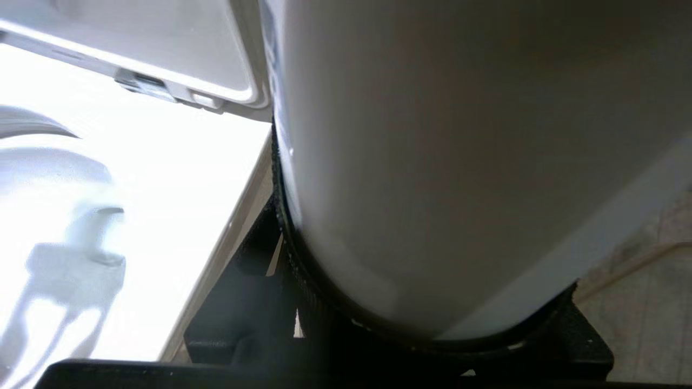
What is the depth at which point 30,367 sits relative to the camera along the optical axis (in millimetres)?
397

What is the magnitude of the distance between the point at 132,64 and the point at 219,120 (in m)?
0.077

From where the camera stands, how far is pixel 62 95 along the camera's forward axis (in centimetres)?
31.1

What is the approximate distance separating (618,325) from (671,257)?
0.603ft

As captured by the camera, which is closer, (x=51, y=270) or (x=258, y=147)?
(x=258, y=147)

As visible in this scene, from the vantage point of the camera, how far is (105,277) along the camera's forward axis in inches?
18.06

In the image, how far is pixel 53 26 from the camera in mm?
261

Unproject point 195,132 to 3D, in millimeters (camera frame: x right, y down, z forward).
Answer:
(-134, -55, 309)

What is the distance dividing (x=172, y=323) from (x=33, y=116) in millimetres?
232

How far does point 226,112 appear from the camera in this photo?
312 millimetres

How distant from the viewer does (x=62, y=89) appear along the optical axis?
31.2cm

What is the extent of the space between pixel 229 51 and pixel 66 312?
1.365 feet

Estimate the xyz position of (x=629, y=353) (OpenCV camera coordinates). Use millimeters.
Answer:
(541, 303, 656)

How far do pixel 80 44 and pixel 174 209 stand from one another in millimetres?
147

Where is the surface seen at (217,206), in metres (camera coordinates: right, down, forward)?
(-0.111, 0.010, 0.299)

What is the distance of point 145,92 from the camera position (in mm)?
309

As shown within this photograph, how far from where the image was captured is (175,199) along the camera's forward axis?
0.983 feet

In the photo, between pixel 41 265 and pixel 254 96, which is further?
pixel 41 265

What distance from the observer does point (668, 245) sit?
0.697 meters

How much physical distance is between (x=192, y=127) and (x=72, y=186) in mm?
250
